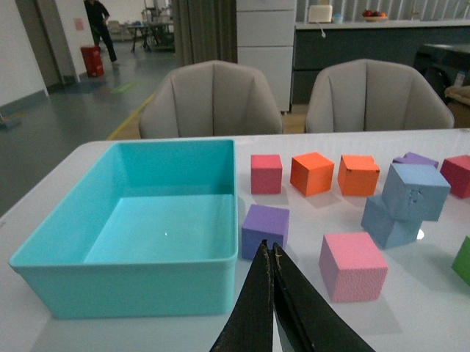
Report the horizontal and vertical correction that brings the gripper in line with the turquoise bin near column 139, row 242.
Roughly 0.160 m to the left and 0.251 m down.

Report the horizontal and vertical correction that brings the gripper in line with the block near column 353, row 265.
Roughly 0.126 m to the right and 0.179 m down.

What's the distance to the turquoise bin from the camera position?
0.468 m, roughly.

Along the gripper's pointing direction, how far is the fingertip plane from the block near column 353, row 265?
I'd say 0.160 m.

